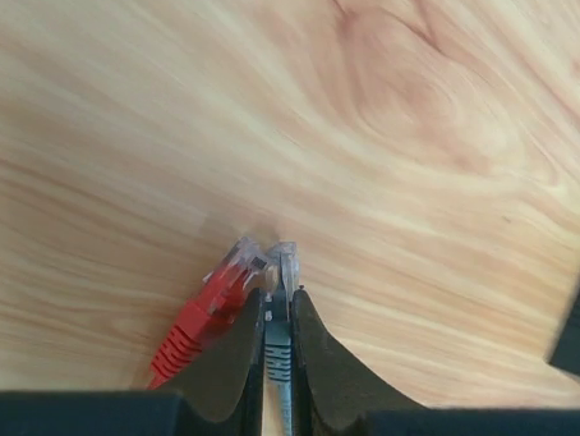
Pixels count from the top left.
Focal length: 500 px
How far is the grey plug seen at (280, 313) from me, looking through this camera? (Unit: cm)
14.4 cm
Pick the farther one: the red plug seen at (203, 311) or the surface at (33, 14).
The red plug seen at (203, 311)
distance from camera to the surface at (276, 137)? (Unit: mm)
150 mm
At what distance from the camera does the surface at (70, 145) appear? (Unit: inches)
4.6 in
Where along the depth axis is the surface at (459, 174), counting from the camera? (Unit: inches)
7.9 in
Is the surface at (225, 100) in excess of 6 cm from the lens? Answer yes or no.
Yes
